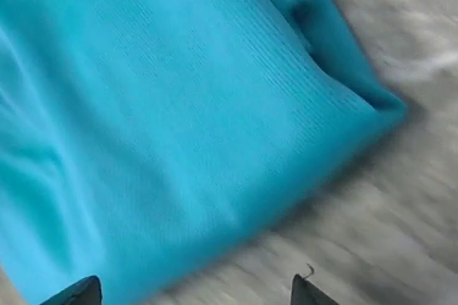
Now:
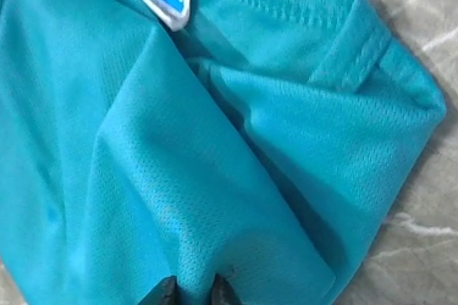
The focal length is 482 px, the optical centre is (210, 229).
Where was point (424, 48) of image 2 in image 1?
out of view
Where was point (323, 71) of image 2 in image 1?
out of view
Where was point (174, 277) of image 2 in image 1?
moved
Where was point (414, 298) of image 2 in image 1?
out of view
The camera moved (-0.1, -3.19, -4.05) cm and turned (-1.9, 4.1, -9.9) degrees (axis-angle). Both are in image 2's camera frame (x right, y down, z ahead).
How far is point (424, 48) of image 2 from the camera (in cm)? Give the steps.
In image 1: out of view, so can't triangulate
Depth by eye: about 13.6 cm
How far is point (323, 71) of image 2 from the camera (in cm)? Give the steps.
In image 1: out of view, so can't triangulate
Depth by eye: about 14.3 cm
